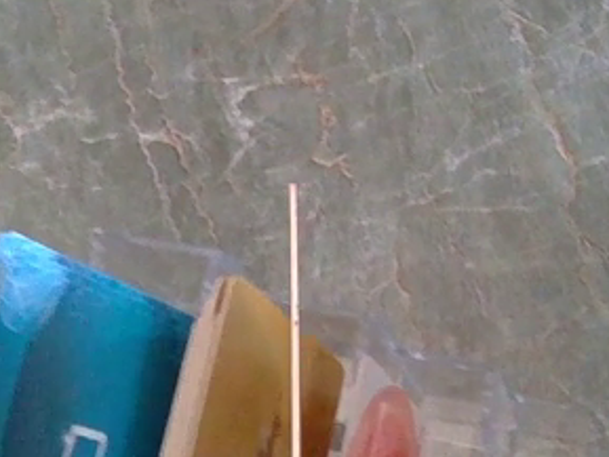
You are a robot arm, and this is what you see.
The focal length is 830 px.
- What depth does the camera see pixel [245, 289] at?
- 0.140 m, roughly.
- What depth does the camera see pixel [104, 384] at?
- 0.136 m, roughly.
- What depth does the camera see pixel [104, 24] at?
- 0.293 m, roughly.
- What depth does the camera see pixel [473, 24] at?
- 0.271 m, roughly.
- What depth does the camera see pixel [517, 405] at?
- 0.217 m, roughly.
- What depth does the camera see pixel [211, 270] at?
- 0.248 m, roughly.
